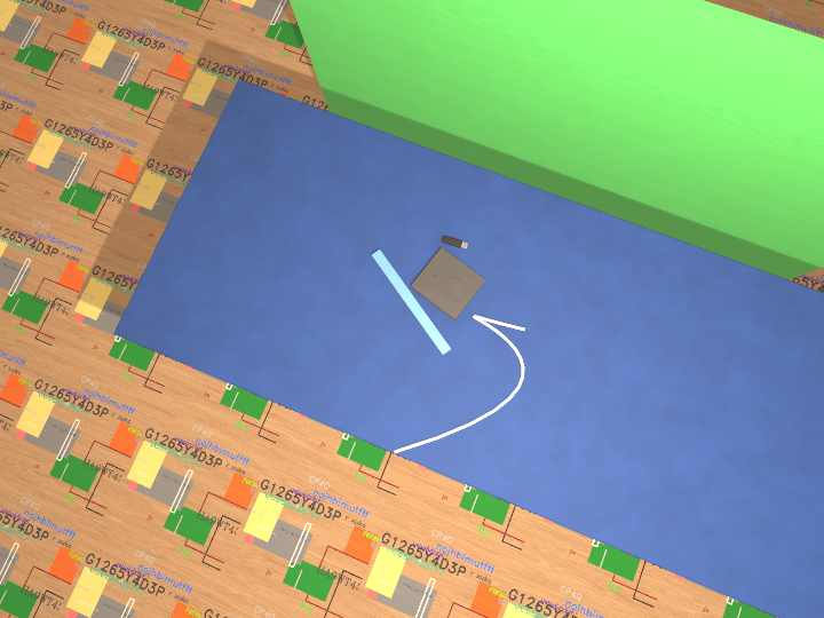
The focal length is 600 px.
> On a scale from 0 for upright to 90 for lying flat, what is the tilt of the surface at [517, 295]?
Roughly 90°
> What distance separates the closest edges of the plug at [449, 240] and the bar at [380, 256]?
Roughly 11 cm
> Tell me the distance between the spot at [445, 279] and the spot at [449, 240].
Roughly 8 cm
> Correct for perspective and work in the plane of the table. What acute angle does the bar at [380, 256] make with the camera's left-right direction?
Roughly 55°
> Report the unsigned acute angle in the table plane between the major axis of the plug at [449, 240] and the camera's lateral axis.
Roughly 18°
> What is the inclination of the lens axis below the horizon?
Roughly 80°
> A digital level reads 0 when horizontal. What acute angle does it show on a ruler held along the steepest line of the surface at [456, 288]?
Roughly 0°
